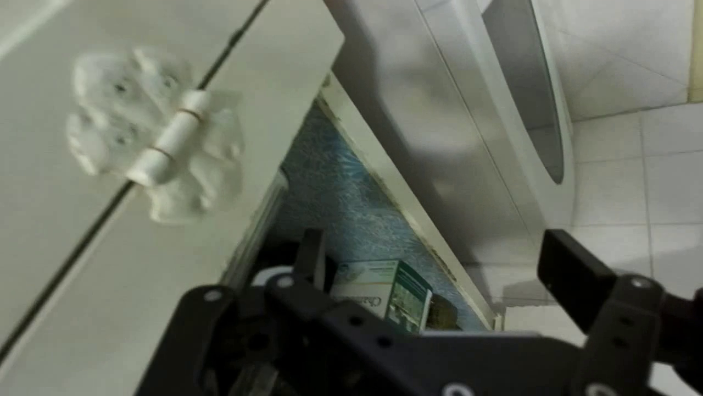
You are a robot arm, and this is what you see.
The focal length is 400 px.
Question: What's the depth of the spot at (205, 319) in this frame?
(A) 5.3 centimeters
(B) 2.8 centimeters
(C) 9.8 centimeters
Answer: (C)

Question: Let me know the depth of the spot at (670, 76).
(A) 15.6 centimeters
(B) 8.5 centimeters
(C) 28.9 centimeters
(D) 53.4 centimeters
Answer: (D)

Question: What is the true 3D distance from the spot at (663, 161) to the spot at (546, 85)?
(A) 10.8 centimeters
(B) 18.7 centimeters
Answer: (B)

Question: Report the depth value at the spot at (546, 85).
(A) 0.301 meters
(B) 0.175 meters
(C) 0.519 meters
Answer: (C)

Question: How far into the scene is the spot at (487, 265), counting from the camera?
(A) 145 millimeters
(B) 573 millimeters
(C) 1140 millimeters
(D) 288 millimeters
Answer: (B)

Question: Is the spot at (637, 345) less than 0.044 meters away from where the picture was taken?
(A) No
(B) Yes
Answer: (A)

